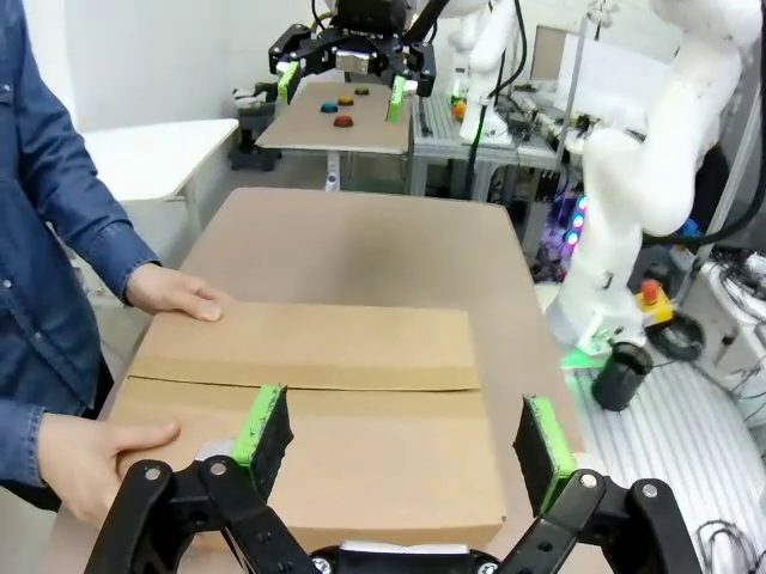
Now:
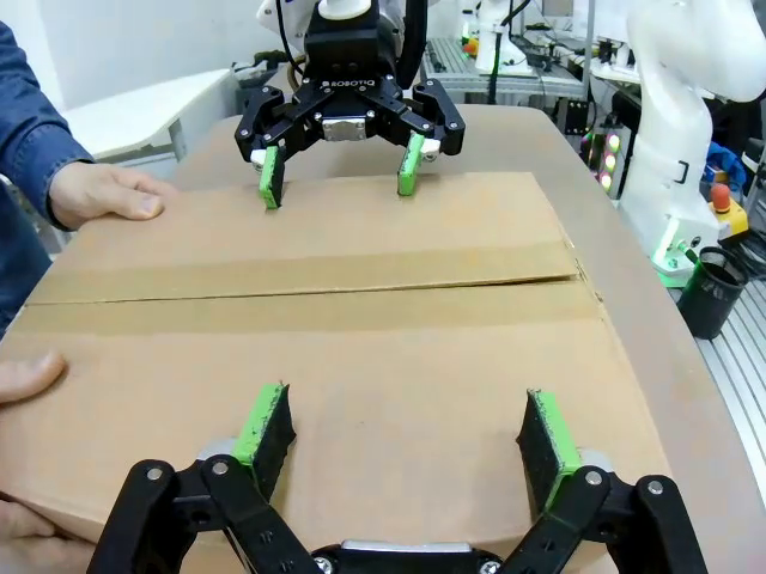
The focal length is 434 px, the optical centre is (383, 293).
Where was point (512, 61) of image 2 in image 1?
[494, 132]
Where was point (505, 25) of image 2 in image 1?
[491, 97]
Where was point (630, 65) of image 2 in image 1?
hidden
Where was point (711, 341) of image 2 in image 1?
[619, 412]
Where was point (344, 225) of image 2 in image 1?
[345, 350]
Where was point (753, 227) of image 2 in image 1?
[681, 314]
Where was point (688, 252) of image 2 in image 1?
[609, 340]
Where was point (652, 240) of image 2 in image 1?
[579, 329]
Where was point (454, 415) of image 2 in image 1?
[397, 469]
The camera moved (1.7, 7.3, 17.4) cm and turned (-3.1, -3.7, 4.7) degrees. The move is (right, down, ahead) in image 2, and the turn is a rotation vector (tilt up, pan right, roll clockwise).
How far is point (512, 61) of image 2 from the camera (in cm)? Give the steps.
Match in image 1: (494, 132)
Lens distortion: too large to triangulate
Depth by eye ≈ 138.5 cm
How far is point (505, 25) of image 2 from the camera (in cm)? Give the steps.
Match in image 1: (491, 97)
Lens distortion: too large to triangulate
Depth by eye ≈ 129.0 cm
